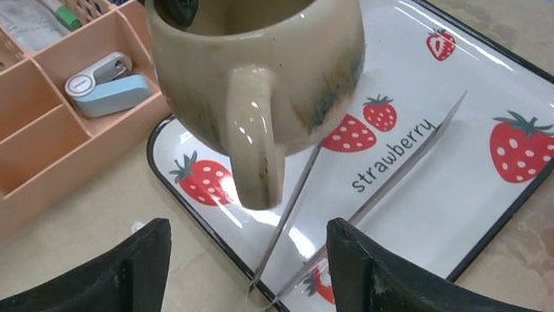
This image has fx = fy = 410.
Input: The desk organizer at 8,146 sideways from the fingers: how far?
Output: left 0.187 m
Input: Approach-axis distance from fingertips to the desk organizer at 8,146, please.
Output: around 0.140 m
